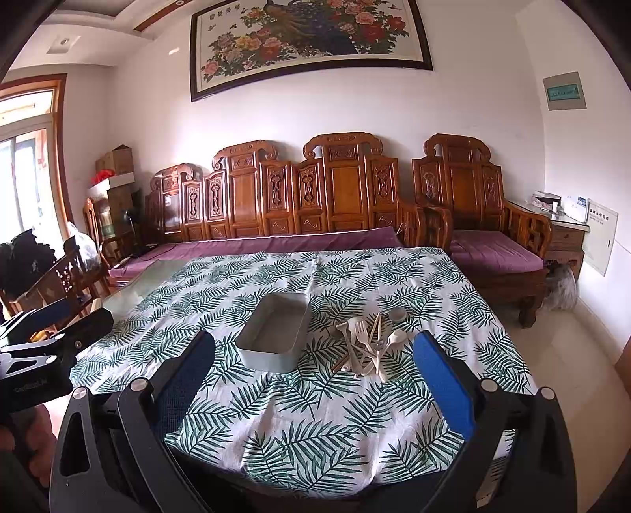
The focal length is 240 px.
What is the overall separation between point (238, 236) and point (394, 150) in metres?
1.248

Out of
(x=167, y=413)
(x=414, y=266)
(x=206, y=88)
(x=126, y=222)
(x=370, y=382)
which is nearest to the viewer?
(x=167, y=413)

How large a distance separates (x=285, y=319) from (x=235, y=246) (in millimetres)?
1040

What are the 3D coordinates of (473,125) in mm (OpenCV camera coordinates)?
(1118, -992, 1218)

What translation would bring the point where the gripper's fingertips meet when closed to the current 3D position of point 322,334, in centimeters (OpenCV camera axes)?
(1.8, 11.3, 39.4)

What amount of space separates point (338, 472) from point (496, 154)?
6.464 feet

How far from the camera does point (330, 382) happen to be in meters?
0.401

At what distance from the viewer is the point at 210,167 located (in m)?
1.646

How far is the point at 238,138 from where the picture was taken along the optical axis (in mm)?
1537

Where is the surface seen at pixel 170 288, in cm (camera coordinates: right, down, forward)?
(-53.9, 8.1, 80.0)

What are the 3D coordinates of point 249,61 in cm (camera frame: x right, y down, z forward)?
(-46.7, -149.3, 125.5)

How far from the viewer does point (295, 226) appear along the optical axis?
1609 mm

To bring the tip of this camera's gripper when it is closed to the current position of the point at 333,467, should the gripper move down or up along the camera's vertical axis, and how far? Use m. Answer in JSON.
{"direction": "down", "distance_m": 0.241}

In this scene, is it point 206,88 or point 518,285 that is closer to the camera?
point 518,285

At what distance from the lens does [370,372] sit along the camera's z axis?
41.1cm

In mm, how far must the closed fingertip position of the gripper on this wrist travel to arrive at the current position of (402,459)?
285

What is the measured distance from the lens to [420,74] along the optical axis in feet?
3.780

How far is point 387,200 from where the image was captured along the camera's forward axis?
57.77 inches

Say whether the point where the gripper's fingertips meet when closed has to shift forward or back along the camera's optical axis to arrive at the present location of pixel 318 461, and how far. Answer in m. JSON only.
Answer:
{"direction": "forward", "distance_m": 0.131}

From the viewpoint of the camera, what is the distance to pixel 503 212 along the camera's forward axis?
50.10 inches

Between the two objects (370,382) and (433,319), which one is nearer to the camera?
(370,382)

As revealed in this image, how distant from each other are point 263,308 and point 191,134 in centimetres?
173.7

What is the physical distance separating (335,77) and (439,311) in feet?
5.172

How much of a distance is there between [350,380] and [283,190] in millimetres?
1399

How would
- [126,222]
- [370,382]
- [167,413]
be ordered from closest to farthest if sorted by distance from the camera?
[167,413] < [370,382] < [126,222]

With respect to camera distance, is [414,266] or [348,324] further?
[414,266]

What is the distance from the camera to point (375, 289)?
2.203 feet
